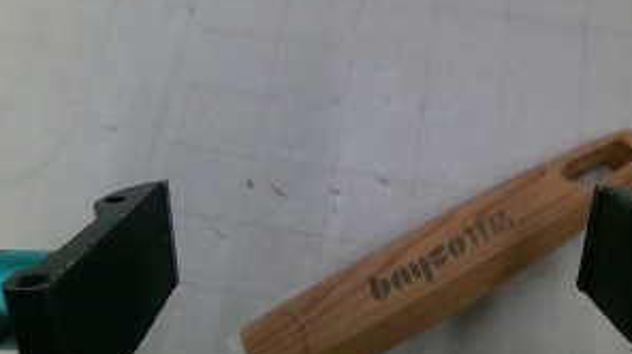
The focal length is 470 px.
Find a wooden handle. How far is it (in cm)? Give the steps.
Location: (438, 269)
Edges: (431, 219), (476, 299)
Apparent size = √((476 − 431)² + (299 − 219)²) = 92 px
True size ≈ 2.2 cm
Depth = focal length × true size / apparent size = 470 × 2.2 / 92 = 11.2 cm
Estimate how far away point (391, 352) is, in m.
0.12
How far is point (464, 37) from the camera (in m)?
0.15
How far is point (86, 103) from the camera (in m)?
0.14
